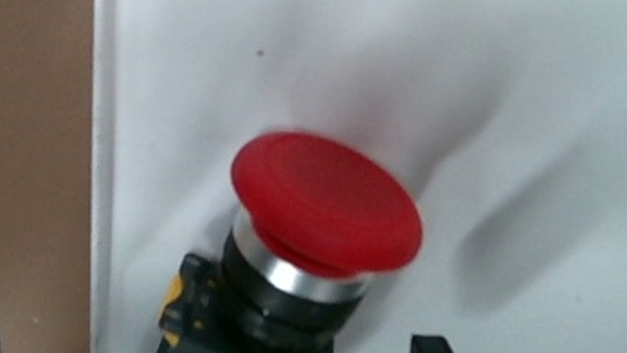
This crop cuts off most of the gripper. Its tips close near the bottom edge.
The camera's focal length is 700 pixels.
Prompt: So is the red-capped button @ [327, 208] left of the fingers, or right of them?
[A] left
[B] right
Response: [B]

